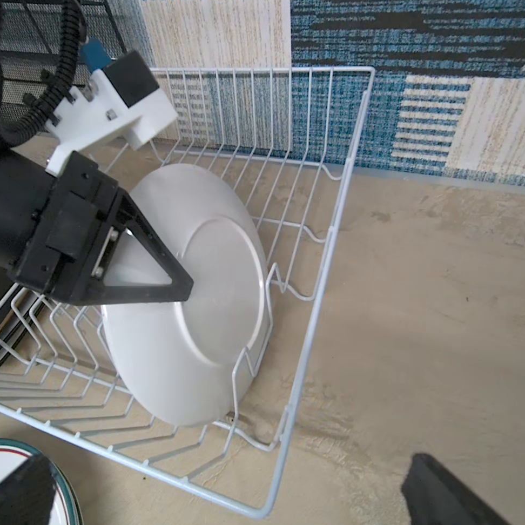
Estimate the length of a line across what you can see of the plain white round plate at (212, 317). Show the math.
Physical span ≈ 18.4 cm
Opposite edges: (160, 418), (224, 181)
Span in pixels = √((224 - 160)² + (418 - 181)²) = 245 px
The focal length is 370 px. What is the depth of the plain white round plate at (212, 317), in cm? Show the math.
Depth = focal length × physical span / span in pixels = 370 × 18.4 / 245 = 27.8 cm
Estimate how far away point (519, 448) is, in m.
0.29
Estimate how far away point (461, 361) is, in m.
0.33
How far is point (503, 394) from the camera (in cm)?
31.0
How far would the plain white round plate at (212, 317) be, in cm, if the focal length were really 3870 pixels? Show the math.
Depth = focal length × physical span / span in pixels = 3870 × 18.4 / 245 = 290.6 cm
